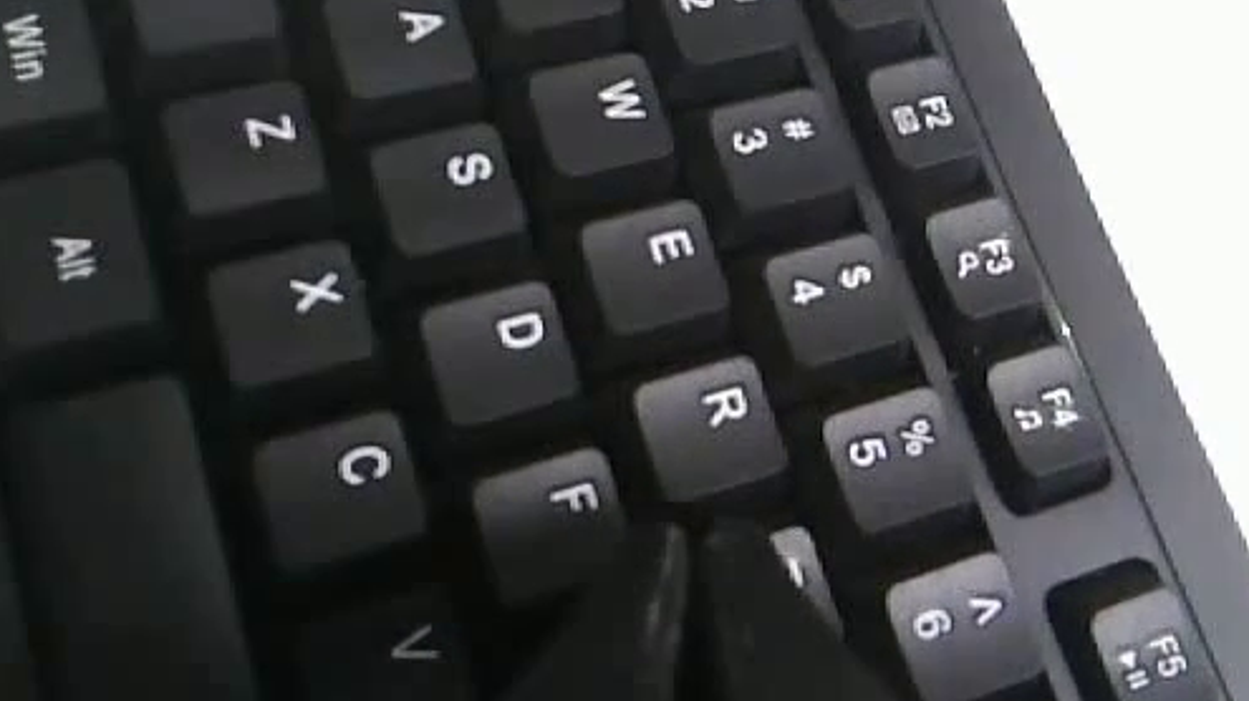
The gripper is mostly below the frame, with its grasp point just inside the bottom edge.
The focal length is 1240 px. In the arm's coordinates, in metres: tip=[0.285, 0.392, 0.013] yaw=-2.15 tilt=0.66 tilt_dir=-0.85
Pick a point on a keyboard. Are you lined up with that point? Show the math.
Keyboard: at (374, 205)
Spot straight below the gripper: (672, 678)
Offset right in the image ~ -0.033 m
Offset up in the image ~ 0.049 m
Image right, in the arm's axes = (cos(yaw), sin(yaw)) = (cos(-2.15), sin(-2.15)) = (-0.547, -0.837)
Image up, in the arm's axes = (-sin(yaw), cos(yaw)) = (0.837, -0.547)
Move = offset right * image right + offset up * image up = -0.033 * (-0.547, -0.837) + 0.049 * (0.837, -0.547) = (0.059, 0.001) m
New position = tip + move = (0.285, 0.392) + (0.059, 0.001) = (0.344, 0.393) m
Distance to move = sqrt(0.059**2 + 0.001**2) = 0.059 m
Lined up (within 0.02 m)? 0.059 >= 0.02, so no
